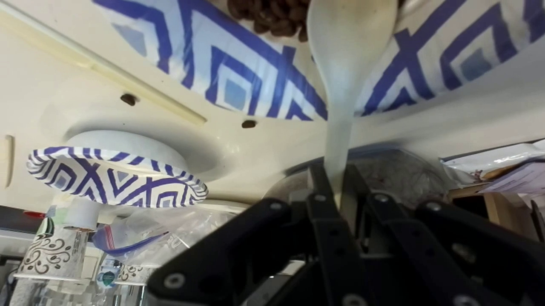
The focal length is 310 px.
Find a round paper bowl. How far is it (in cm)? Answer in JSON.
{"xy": [114, 177], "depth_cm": 33.8}
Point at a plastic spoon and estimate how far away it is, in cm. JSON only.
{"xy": [349, 24], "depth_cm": 12.9}
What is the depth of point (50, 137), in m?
0.29
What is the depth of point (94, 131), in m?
0.25
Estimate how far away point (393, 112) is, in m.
0.22
